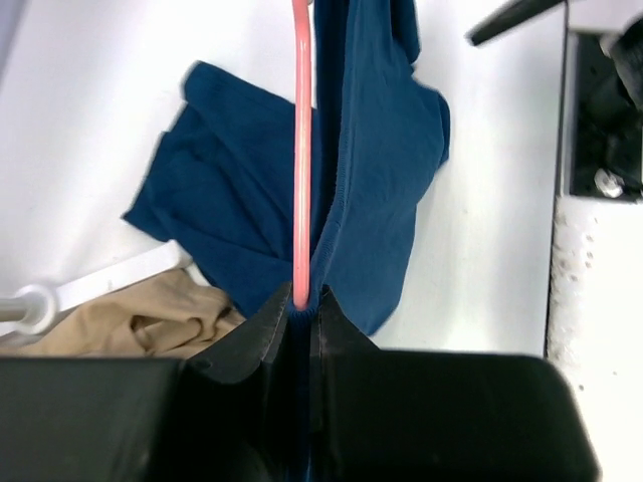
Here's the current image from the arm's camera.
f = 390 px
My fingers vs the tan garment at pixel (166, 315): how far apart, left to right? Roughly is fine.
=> 147 mm left
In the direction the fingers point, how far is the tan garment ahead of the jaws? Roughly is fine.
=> 114 mm
